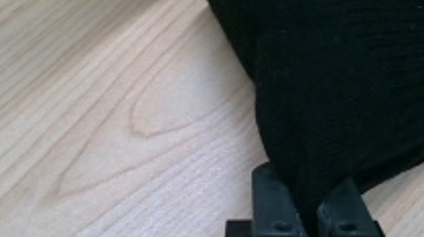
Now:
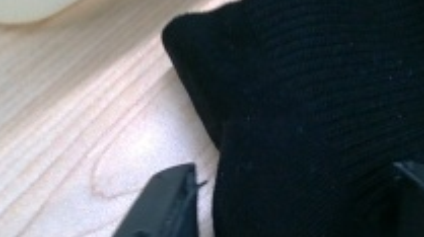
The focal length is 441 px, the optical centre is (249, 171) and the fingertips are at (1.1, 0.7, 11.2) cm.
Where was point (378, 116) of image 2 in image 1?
[410, 37]
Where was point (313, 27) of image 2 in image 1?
out of view
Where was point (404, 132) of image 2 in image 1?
out of view
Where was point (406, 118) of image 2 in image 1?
out of view
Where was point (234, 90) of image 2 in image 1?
[268, 5]
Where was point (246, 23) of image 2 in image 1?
out of view
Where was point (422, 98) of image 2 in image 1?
out of view
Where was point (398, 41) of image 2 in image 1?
out of view
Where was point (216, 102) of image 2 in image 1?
[249, 19]
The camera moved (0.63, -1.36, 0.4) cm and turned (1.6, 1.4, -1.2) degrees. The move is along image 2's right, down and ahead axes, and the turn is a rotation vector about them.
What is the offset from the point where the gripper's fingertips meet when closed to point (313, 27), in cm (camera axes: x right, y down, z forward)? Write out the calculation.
Same point in image 1: out of view, so can't triangulate
Estimated depth ≈ 10.3 cm
Right of the camera = (x − centre x) × depth / focal length = (313 − 249) × 10.3 / 441 = 1.5 cm
Down from the camera = (y − centre y) × depth / focal length = (27 − 171) × 10.3 / 441 = -3.4 cm
From the fingertips = (right, down, depth) − fingertips = (1.5, -3.4, 10.3) − (1.1, 0.7, 11.2) = (0.4, -4.1, -0.9) cm
Would the fingertips close on that exact spot? no
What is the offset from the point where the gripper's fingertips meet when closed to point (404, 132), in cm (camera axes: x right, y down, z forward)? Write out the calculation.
Same point in image 1: out of view, so can't triangulate
Estimated depth ≈ 10.5 cm
Right of the camera = (x − centre x) × depth / focal length = (404 − 249) × 10.5 / 441 = 3.7 cm
Down from the camera = (y − centre y) × depth / focal length = (132 − 171) × 10.5 / 441 = -0.9 cm
From the fingertips = (right, down, depth) − fingertips = (3.7, -0.9, 10.5) − (1.1, 0.7, 11.2) = (2.6, -1.6, -0.7) cm
Would the fingertips close on that exact spot? maybe
